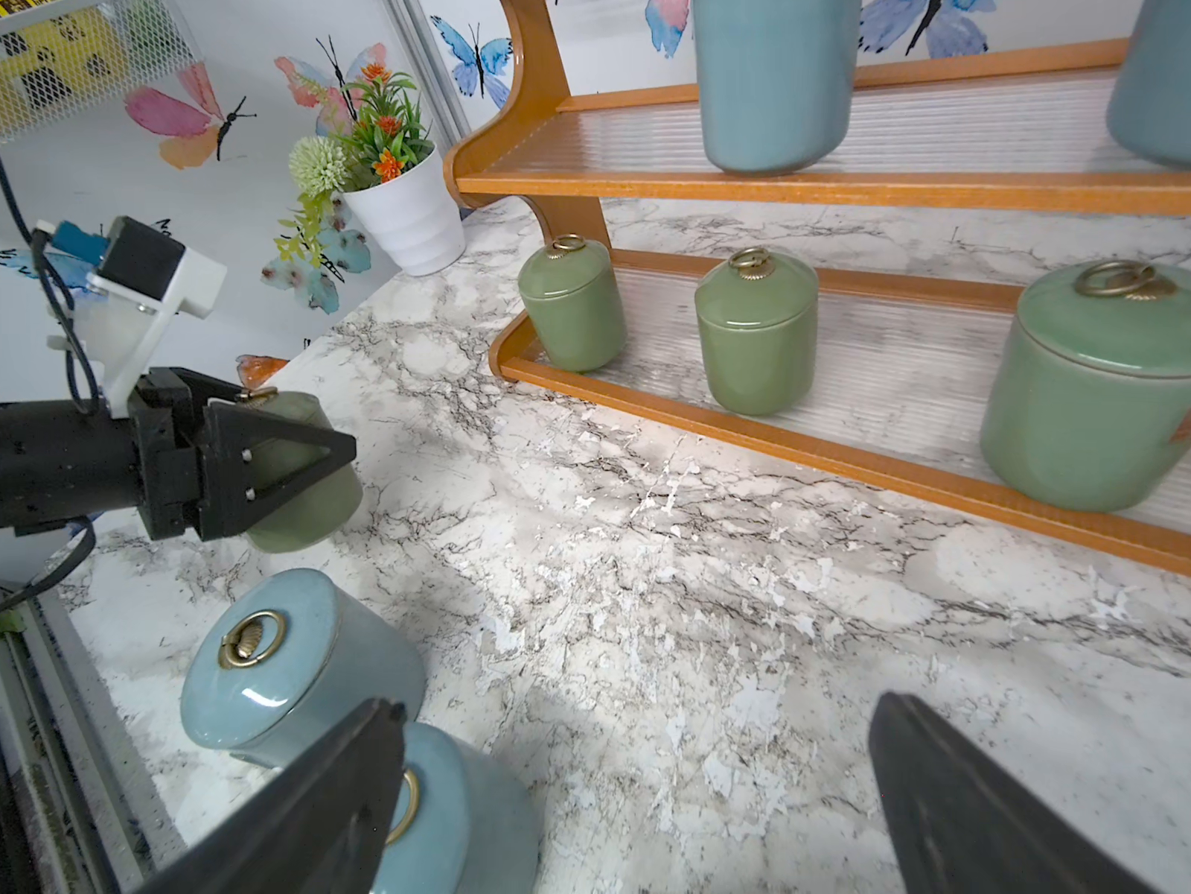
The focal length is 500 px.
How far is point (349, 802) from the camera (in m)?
0.081
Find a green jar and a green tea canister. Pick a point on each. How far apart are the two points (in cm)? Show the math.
Green jar: at (1130, 349), depth ≈ 19.6 cm
Green tea canister: at (564, 281), depth ≈ 36.4 cm
Offset in the image plane ≈ 25.4 cm
Depth offset = 36.4 − 19.6 = 16.8 cm
Distance = √(offset in the image plane² + depth offset²) = √(25.4² + 16.8²) = 30.5 cm
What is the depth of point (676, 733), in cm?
25.0
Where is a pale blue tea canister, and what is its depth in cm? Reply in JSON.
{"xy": [296, 653], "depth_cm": 22.7}
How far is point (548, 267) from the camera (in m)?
0.371
